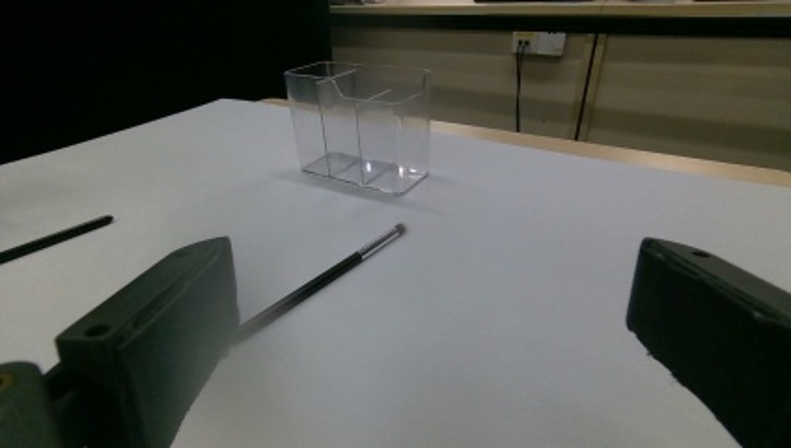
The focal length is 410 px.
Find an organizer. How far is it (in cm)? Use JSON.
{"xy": [359, 103], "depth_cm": 34.2}
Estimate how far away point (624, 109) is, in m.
1.337
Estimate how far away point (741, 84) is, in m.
1.155
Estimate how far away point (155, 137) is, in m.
0.540
